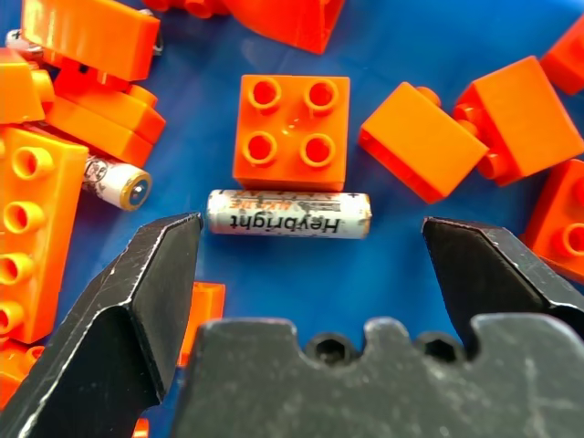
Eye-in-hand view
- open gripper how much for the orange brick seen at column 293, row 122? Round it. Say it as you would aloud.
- three centimetres
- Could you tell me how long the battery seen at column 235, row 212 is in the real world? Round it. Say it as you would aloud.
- five centimetres
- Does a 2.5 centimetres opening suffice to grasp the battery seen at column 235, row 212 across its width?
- yes
